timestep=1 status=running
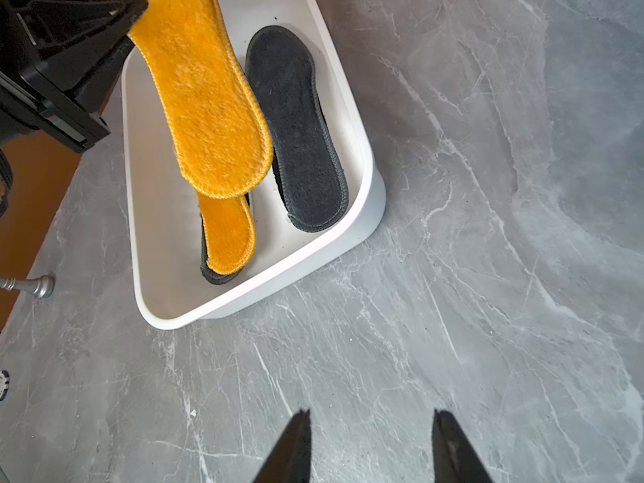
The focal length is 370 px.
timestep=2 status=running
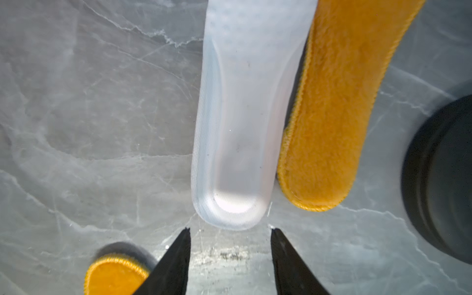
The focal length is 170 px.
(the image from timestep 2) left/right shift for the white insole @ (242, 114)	right 0.8 centimeters
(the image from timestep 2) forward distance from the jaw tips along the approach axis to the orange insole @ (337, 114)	4.8 centimeters
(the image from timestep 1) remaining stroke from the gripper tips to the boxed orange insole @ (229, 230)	25.6 centimeters
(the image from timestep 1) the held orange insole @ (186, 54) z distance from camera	25.4 centimeters
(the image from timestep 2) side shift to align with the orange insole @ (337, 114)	right 7.2 centimeters
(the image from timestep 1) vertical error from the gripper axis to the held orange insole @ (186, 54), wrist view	up 7.0 centimeters
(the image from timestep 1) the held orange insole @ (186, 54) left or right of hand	left
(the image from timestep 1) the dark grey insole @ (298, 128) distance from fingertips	31.8 centimeters
